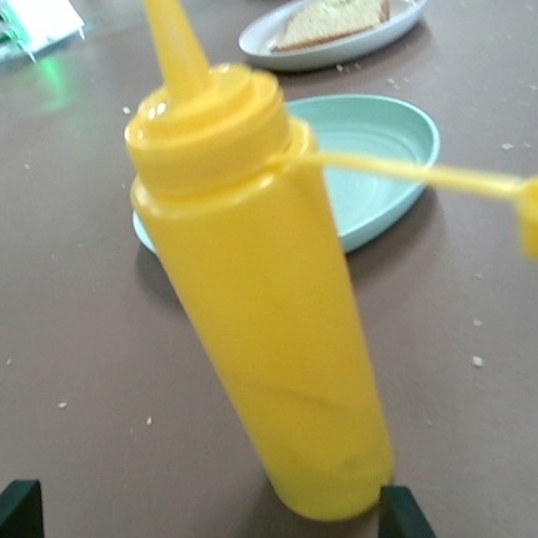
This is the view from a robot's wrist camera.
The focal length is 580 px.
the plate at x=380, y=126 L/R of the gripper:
right
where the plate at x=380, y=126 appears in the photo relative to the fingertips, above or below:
above
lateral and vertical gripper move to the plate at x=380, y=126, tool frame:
100mm right / 144mm up
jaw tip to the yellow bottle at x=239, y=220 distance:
84mm
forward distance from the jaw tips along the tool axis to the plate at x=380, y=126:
249mm
